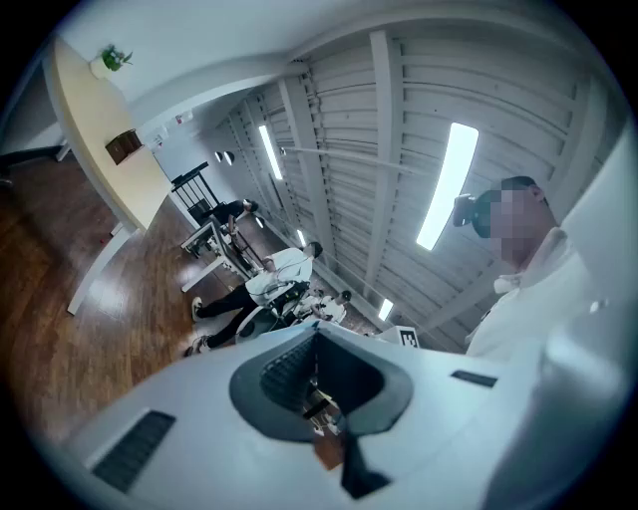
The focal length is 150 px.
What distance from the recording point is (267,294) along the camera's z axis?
4.335 feet

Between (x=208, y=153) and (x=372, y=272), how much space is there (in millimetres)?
6348

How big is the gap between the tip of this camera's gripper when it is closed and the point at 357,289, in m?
4.799

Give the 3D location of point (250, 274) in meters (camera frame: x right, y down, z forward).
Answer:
(-1.068, 0.319, 2.227)

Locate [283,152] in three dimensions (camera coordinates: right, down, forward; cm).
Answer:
(-62.7, -180.6, 234.3)

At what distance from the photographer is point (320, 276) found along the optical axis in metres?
5.091

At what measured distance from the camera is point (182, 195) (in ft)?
13.699

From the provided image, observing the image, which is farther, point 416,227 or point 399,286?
point 399,286

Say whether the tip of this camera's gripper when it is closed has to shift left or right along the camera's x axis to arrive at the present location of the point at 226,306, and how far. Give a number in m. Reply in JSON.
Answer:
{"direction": "left", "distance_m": 0.908}

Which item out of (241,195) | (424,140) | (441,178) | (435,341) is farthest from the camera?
(241,195)

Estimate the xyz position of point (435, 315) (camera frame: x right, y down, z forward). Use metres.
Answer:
(2.272, 1.199, 2.396)

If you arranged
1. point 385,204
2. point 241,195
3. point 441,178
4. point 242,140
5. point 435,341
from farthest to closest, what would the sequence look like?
point 241,195
point 242,140
point 435,341
point 385,204
point 441,178

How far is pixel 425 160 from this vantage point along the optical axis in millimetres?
1316

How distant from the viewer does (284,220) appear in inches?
192.08

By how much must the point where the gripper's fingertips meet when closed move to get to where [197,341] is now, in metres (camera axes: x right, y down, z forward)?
(-1.186, 0.796, 0.998)

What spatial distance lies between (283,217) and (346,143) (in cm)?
340.1

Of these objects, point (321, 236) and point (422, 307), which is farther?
point (321, 236)

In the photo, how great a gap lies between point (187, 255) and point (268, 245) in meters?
2.983

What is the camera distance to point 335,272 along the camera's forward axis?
16.455 feet

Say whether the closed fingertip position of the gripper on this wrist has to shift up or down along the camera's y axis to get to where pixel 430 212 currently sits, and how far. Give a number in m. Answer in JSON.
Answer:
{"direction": "up", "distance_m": 0.422}

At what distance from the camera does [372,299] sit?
4035 millimetres

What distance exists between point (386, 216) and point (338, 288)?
3.142 m

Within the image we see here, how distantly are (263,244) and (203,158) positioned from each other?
3788 mm

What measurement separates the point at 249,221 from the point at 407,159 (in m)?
5.318

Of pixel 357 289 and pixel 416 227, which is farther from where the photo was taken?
pixel 357 289

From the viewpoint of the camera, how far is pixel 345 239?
3.656m

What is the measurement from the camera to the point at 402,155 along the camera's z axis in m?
1.477
